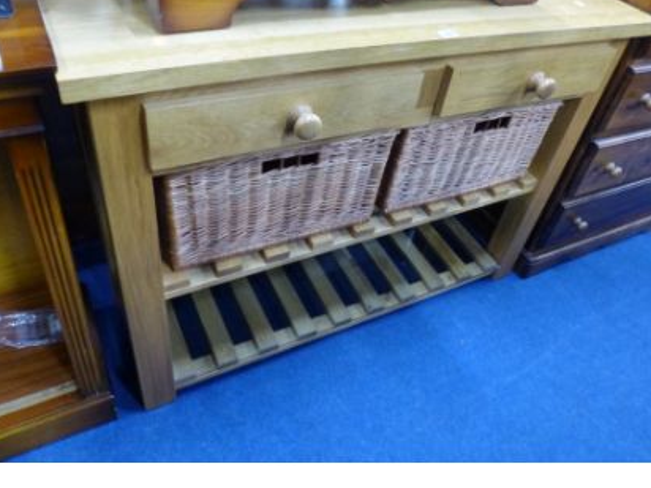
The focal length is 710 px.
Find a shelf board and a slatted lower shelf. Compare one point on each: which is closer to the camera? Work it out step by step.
Shelf board: at (334, 240), depth ~ 145.5 cm
Slatted lower shelf: at (316, 296), depth ~ 181.7 cm
Compare the depths: 145.5 < 181.7
Closer: shelf board
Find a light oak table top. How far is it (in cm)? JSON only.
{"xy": [296, 30], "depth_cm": 113.4}
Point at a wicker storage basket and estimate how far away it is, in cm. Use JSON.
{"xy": [269, 198], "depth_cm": 129.8}
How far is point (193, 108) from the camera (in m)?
1.079
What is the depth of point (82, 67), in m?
0.991
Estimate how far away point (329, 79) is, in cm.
115.7
